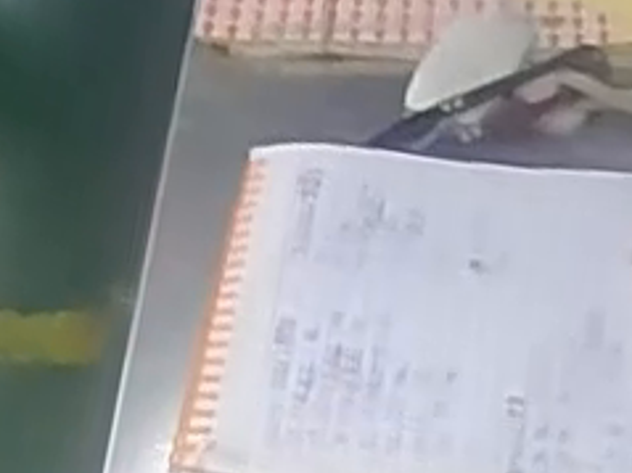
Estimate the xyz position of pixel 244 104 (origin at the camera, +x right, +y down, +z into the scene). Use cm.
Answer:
(-2.8, -5.2, 63.4)

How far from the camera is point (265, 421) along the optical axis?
0.53m

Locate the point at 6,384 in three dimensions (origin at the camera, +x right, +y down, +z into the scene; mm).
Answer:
(-112, 53, 586)

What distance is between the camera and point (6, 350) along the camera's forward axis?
59.4 centimetres

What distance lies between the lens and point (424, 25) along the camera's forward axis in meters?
0.65

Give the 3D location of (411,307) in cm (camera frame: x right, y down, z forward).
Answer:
(3.3, 2.5, 55.6)

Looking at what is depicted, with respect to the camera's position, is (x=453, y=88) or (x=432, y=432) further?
(x=453, y=88)

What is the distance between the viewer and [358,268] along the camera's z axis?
568mm

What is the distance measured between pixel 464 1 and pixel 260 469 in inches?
9.15

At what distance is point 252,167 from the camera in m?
0.59

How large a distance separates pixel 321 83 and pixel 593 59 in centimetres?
10.8

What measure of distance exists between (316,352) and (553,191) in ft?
0.36

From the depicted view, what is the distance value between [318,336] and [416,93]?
0.399ft

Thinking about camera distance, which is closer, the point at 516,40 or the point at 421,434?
the point at 421,434

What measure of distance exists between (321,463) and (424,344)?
0.06m

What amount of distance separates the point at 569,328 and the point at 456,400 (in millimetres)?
48

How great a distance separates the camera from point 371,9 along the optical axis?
2.150 ft

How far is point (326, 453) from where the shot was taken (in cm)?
52.1

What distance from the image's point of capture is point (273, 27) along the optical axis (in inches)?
25.67

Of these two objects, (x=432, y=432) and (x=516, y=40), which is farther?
(x=516, y=40)

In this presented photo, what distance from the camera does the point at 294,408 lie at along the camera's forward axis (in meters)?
0.53
